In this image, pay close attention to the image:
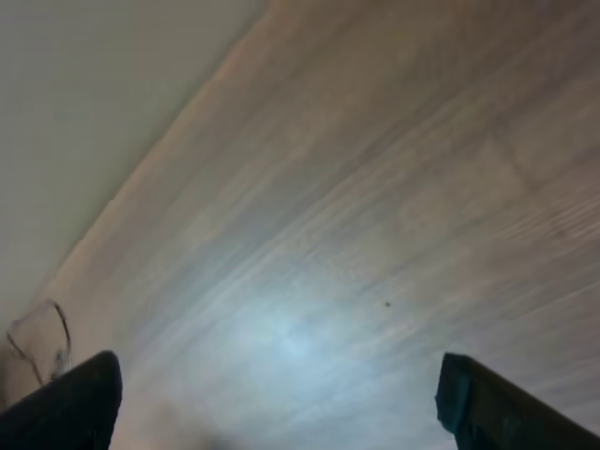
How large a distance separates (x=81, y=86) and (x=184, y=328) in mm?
310

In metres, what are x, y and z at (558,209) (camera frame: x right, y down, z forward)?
(0.184, -0.011, 0.293)

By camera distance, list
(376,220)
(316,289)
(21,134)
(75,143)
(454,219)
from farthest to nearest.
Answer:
(75,143)
(21,134)
(316,289)
(376,220)
(454,219)

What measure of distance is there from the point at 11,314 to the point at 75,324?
0.219 metres

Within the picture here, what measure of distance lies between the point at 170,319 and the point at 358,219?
0.297 metres

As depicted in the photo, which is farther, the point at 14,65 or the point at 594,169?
the point at 14,65

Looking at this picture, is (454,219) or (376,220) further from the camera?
(376,220)

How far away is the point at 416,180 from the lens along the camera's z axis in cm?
35.3

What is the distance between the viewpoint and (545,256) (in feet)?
0.972

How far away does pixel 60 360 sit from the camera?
69.0 cm

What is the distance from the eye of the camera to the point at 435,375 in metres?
0.335

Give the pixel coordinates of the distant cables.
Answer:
(64, 328)

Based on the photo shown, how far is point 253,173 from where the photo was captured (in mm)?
460

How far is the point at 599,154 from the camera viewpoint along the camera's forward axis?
0.282 metres

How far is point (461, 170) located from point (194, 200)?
0.322 meters

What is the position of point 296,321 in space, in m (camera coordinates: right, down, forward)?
(-0.004, 0.099, 0.415)

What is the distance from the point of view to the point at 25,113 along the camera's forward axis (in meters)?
0.437

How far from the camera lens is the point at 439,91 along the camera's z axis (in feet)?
1.135
